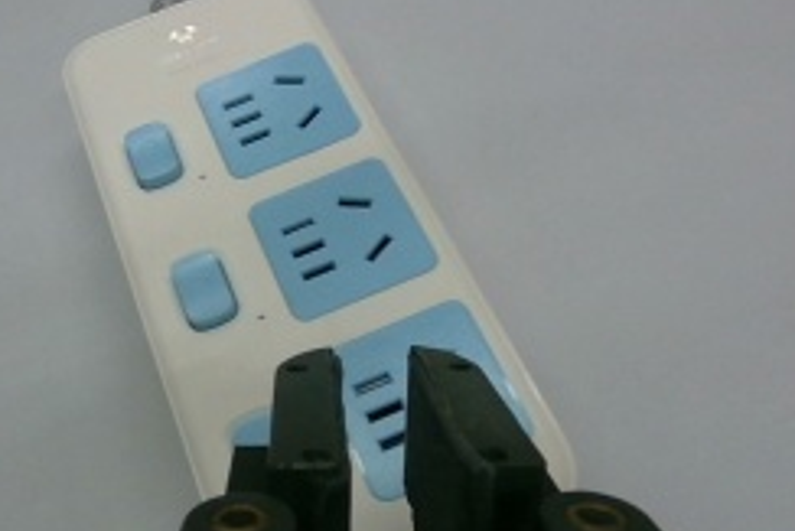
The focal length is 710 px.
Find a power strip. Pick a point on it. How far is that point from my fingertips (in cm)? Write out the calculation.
Where the fingertips would meet: at (376, 405), depth ≈ 11.4 cm
Power strip: at (288, 252), depth ≈ 16.0 cm
Ahead = object depth − fingertip depth = 16.0 − 11.4 = 4.6 cm
Right of the fingertips ≈ -1.6 cm
Down from the fingertips ≈ -3.1 cm
Distance = √(ahead² + right² + down²) = √(4.6² + (-1.6)² + (-3.1)²) = 5.8 cm
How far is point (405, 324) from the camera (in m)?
0.149
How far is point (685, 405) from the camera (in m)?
0.166
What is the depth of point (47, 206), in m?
0.212
